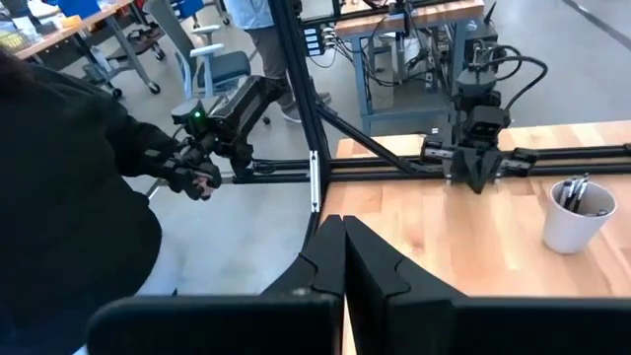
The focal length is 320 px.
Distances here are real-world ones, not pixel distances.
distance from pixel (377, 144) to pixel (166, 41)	16ft
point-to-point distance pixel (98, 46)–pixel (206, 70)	8ft
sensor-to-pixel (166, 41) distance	15ft
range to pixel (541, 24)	10ft
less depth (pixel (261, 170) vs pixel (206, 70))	pixel (261, 170)
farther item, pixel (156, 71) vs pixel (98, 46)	pixel (156, 71)
